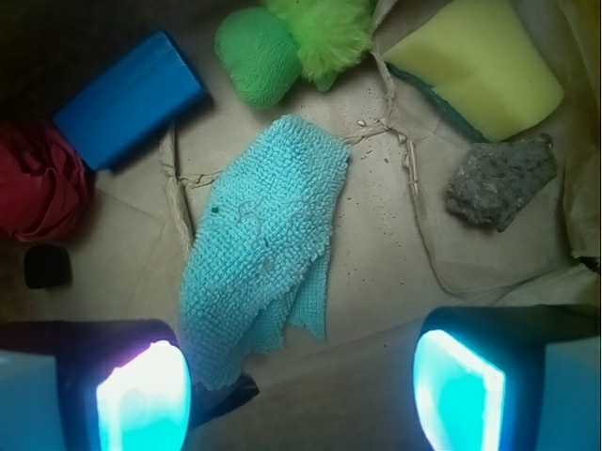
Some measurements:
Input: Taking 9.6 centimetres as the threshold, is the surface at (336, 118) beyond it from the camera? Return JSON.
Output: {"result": true}
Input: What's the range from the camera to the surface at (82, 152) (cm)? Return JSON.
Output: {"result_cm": 13.0}
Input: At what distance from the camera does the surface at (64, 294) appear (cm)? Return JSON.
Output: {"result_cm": 15.0}
